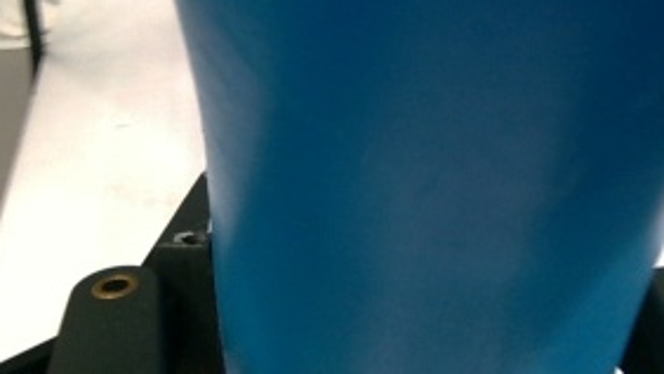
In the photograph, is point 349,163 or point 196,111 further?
point 196,111

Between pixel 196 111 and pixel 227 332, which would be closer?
pixel 227 332

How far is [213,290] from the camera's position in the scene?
0.080 m

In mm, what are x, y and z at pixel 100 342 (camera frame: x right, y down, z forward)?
(-28, 19, 62)

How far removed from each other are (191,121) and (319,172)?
0.992 ft

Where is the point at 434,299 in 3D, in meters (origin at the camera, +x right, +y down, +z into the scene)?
(0.011, 0.013, 0.057)

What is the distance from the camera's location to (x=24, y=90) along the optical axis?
1.408 meters

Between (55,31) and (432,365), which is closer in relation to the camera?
(432,365)

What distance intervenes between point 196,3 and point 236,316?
42 mm

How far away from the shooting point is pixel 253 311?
67 millimetres

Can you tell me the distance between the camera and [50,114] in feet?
1.093

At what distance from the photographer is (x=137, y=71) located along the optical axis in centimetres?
37.3

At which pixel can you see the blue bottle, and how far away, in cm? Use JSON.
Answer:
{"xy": [462, 177], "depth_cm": 4.8}

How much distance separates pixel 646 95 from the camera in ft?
0.142

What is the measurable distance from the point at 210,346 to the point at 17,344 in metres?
0.185

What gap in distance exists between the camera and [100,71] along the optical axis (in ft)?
1.215

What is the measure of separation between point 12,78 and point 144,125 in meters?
1.401

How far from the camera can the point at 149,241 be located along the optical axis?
263 mm
